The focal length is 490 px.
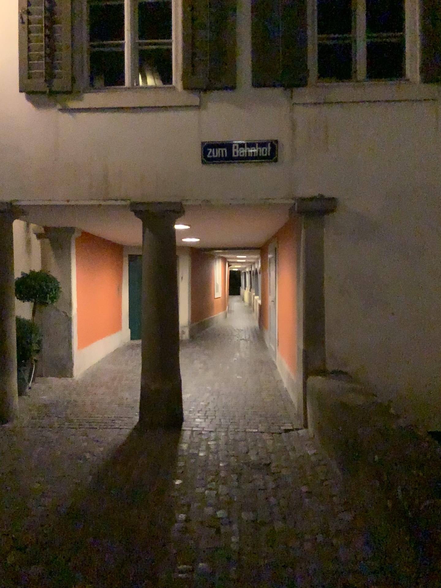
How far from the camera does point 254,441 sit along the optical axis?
14.4 feet

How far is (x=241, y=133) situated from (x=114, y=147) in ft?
4.15

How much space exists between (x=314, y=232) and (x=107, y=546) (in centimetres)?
325

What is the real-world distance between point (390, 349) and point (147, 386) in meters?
2.43

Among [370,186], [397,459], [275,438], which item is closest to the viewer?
[397,459]

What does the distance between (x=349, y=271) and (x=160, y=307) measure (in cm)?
190

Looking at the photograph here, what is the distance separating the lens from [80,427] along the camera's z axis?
4664 mm

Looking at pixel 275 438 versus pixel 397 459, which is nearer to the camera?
pixel 397 459

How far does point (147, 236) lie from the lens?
4.92 meters

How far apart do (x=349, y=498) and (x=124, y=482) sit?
160cm

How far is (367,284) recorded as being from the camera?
15.6 ft

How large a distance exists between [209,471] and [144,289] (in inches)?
77.7

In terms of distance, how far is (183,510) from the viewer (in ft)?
10.3

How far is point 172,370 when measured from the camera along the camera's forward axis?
4.89 metres

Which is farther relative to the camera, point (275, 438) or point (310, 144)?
point (310, 144)

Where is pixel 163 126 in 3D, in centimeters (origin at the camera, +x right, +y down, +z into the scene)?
(-56, -160, 480)

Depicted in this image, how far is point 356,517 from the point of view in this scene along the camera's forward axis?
115 inches

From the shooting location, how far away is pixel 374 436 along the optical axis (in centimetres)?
294

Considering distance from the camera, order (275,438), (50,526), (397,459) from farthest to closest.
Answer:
(275,438), (50,526), (397,459)

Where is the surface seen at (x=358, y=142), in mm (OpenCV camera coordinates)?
(1366, -1429, 4781)

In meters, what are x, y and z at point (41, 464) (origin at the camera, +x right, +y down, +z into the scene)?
(-1.41, 1.40, 3.84)

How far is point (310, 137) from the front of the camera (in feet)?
15.7

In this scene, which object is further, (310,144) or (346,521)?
(310,144)
